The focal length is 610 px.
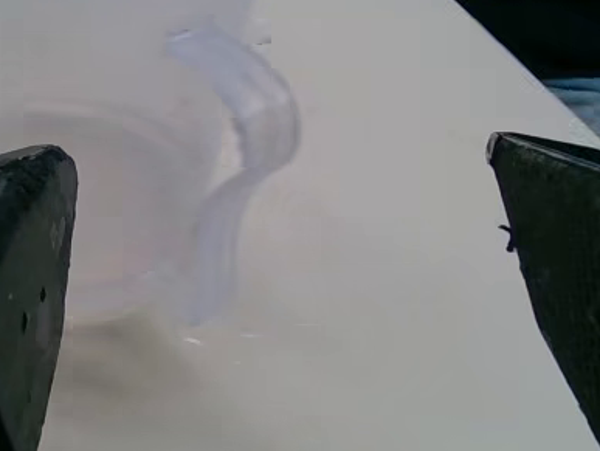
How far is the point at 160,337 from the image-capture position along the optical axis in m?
0.153

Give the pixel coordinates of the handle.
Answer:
(250, 154)

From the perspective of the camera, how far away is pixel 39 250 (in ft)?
0.236

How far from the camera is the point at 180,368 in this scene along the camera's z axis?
151 mm

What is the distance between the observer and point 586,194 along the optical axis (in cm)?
7.8

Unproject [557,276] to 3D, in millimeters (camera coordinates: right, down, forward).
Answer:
(33, 7, 84)

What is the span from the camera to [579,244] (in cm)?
8.0

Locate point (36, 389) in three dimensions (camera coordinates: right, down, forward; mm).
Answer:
(-32, 20, 72)

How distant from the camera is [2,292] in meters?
0.061

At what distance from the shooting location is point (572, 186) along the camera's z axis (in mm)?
81

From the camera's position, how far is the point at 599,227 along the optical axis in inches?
2.98
